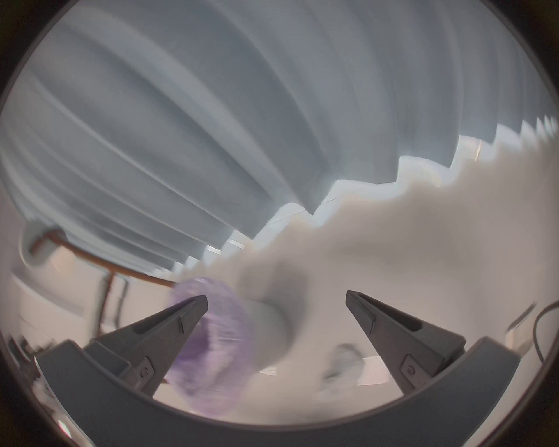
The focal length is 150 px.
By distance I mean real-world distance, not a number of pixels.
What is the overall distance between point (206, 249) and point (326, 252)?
1.845ft

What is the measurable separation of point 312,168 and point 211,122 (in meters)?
0.240

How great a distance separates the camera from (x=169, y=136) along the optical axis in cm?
24.0

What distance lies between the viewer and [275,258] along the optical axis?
0.452 metres

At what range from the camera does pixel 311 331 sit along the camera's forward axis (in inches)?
11.81

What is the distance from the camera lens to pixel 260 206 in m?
0.452

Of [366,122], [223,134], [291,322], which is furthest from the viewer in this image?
[291,322]

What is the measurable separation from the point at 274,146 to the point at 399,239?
0.322 metres

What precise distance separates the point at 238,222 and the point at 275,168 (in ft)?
0.732

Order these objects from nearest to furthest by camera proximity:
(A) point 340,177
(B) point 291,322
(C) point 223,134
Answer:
(C) point 223,134
(B) point 291,322
(A) point 340,177

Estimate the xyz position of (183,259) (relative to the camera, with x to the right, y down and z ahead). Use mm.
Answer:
(-540, 199, 749)

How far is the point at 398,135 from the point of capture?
0.703 feet

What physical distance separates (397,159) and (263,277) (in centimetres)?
46.6

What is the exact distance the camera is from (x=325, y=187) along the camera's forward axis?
40.0 cm

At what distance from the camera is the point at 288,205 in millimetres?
508

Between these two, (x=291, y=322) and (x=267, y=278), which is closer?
(x=291, y=322)

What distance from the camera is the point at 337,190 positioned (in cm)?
42.6

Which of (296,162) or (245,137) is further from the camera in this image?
(296,162)

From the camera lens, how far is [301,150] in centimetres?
28.4

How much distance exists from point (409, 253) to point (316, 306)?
0.241 m

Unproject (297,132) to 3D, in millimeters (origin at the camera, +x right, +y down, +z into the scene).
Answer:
(37, -175, 261)

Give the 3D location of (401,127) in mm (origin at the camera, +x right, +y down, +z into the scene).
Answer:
(228, -178, 199)

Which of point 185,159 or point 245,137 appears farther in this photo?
point 185,159
